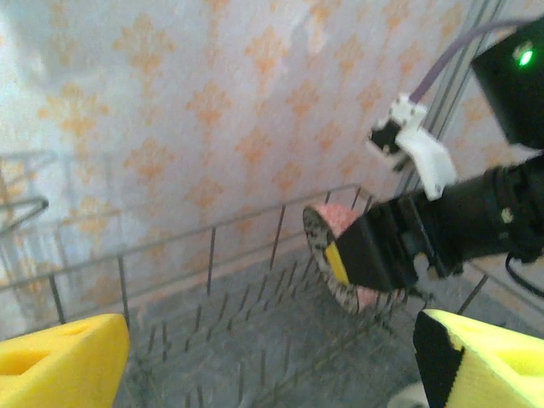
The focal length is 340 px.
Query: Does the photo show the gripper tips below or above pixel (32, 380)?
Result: above
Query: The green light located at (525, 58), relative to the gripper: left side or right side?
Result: right
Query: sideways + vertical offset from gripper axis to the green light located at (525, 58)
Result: 5.3 inches to the right / 2.6 inches up
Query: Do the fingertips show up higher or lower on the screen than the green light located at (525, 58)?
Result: lower
